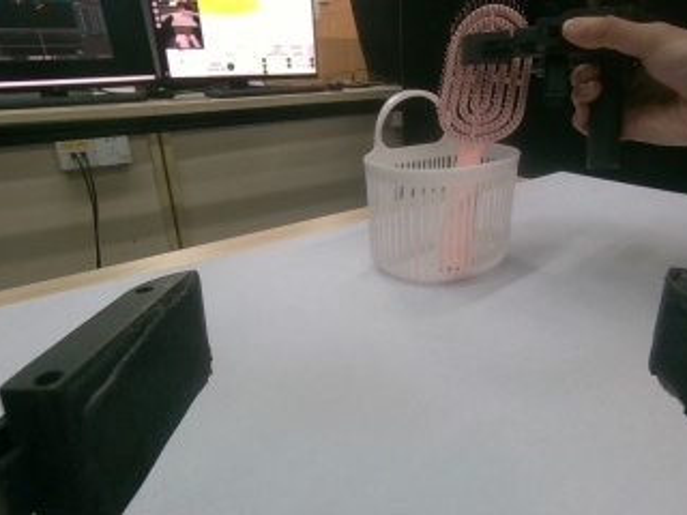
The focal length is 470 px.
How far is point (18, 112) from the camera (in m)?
1.13
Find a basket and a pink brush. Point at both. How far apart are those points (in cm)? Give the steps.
Basket: at (441, 204), depth: about 33.9 cm
Pink brush: at (484, 89), depth: about 36.0 cm
Offset in the image plane: about 9.9 cm
Depth offset = 36.0 - 33.9 = 2.1 cm
Straight-line distance = sqrt(offset in the image plane^2 + depth offset^2) = sqrt(9.9^2 + 2.1^2) = 10.1 cm
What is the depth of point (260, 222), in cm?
161.2
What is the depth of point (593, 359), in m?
0.27
